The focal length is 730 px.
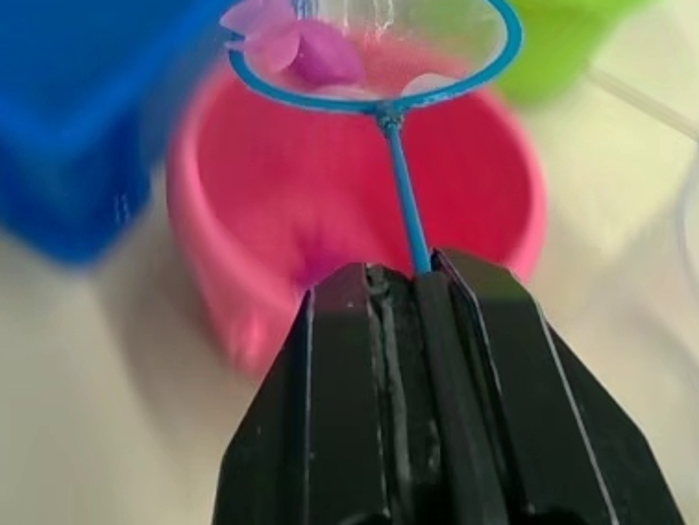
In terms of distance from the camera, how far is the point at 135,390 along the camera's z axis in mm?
277

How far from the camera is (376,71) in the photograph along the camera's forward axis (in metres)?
0.196

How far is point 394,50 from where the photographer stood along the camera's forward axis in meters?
0.198

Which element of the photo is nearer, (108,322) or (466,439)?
(466,439)

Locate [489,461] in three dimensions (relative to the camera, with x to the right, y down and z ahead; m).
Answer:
(0.011, 0.016, 0.059)

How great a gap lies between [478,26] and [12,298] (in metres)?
0.204

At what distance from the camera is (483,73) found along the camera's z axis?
0.682 feet

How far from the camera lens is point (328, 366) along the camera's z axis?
0.215 ft

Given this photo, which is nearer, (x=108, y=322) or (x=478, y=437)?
(x=478, y=437)

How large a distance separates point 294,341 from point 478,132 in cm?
19.4

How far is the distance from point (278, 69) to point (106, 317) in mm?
135

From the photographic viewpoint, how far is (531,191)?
23.7 cm

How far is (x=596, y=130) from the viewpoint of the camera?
38.6 centimetres

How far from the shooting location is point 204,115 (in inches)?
8.87

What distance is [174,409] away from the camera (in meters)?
0.276

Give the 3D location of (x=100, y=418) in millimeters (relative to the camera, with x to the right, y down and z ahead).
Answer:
(-91, 57, 271)

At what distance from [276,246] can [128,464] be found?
0.310 ft

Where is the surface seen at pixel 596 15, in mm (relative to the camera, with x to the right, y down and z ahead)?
(110, -110, 315)

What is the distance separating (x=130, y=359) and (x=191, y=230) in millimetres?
88
